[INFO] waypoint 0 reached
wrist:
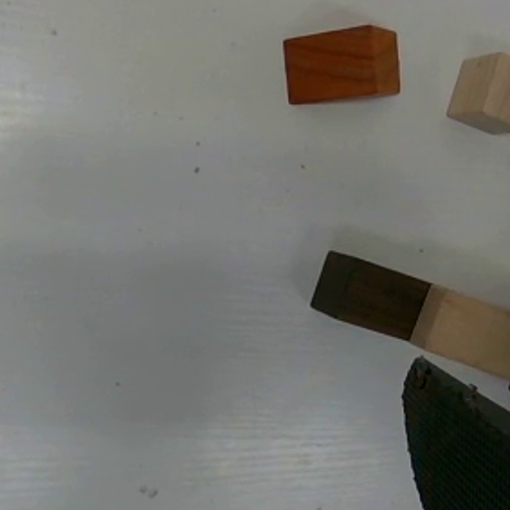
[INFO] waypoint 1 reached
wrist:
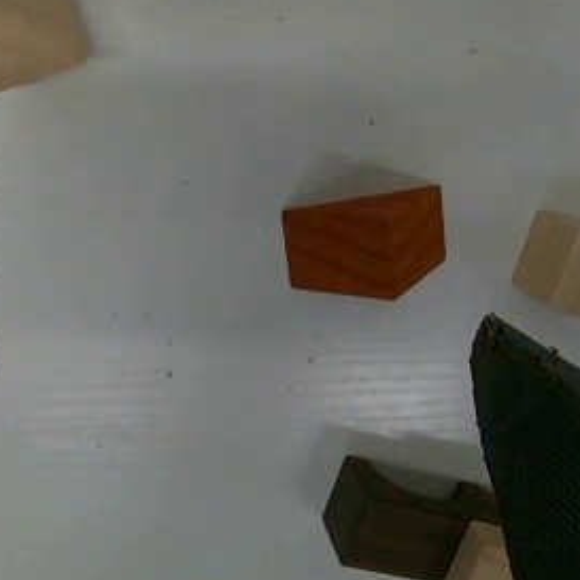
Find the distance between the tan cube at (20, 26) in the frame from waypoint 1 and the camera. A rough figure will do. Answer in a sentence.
It's roughly 9 in from the lens.
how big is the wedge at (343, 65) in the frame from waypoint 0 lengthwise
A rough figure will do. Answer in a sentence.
I'd guess 2 in.
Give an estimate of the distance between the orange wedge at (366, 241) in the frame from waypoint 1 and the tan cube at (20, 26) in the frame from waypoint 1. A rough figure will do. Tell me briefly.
5 in
